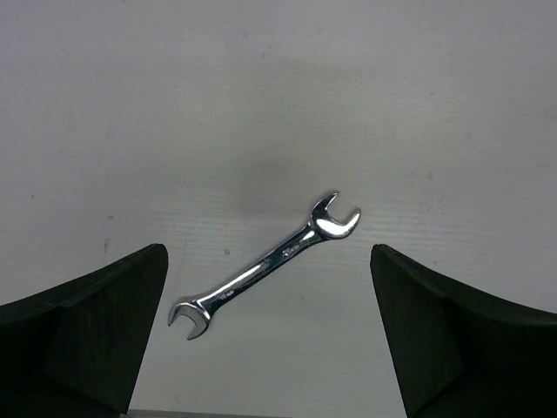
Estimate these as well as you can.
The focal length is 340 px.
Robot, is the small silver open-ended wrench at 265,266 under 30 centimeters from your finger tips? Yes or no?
yes
